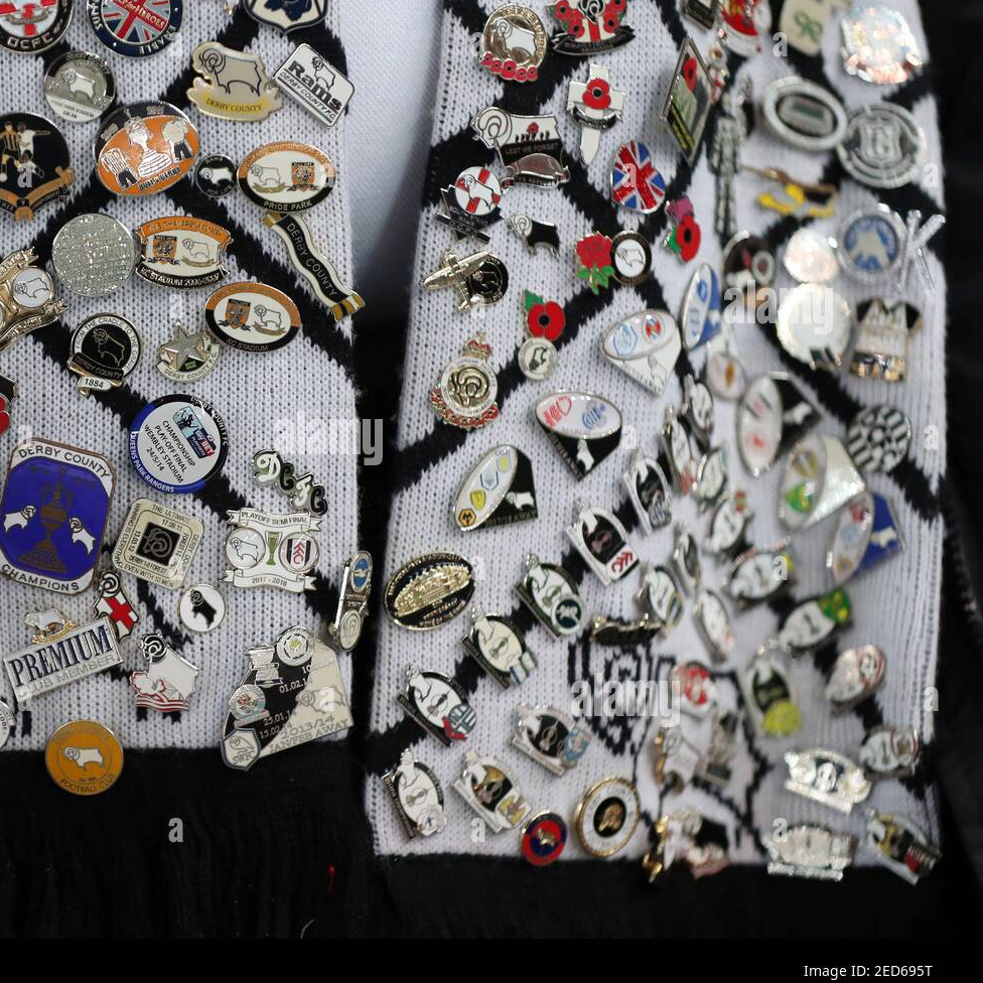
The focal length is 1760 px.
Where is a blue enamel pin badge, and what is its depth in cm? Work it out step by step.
Location: (52, 517)
Edge pixels: (40, 587), (64, 446)
Size in the image = sqrt((64 - 40)^2 + (587 - 446)^2) = 143 px
True size ≈ 3.8 cm
Depth = focal length * true size / size in the image = 1760 * 3.8 / 143 = 46.8 cm
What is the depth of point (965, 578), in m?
0.550
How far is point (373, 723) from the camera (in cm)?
48.9
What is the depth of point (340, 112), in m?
0.471
